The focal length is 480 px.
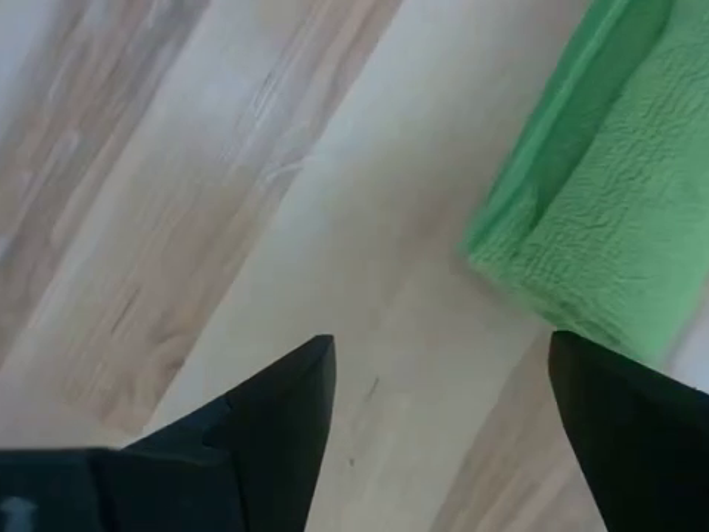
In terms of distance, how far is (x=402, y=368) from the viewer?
146 millimetres

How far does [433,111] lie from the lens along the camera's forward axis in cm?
13.6

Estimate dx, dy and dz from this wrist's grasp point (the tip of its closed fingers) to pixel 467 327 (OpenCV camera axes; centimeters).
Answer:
(1.5, -0.1, 3.7)

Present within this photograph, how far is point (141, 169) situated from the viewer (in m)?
0.134

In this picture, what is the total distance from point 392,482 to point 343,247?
0.253 feet

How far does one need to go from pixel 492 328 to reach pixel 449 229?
0.111 feet

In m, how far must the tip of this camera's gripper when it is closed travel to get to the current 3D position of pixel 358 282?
0.042

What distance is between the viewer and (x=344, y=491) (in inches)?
5.95

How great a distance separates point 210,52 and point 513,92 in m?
0.084

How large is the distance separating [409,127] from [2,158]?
0.109 m

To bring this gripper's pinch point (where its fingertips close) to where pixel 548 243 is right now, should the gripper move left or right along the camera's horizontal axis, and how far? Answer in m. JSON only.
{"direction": "right", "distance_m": 0.033}

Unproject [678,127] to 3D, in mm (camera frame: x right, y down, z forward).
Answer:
(86, -37, 119)

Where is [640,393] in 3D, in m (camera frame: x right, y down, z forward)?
(0.043, 0.019, 0.069)

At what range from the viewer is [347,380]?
14.6 centimetres

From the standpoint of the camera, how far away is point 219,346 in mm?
143

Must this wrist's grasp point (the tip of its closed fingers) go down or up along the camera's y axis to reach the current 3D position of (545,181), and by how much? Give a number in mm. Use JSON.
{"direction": "up", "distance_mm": 44}

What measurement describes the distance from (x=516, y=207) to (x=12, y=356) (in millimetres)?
146

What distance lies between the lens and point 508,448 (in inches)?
5.96

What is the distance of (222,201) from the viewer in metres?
0.136

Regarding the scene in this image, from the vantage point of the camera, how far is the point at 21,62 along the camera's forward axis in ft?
0.428

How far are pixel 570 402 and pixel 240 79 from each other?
11.4 cm

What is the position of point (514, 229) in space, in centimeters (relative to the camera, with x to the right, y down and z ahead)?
(4.5, -1.0, 13.0)
